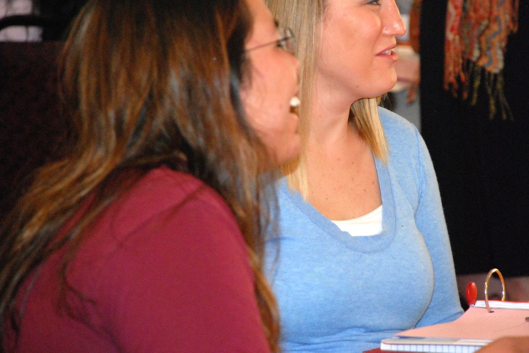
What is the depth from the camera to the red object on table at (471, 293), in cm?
386.3
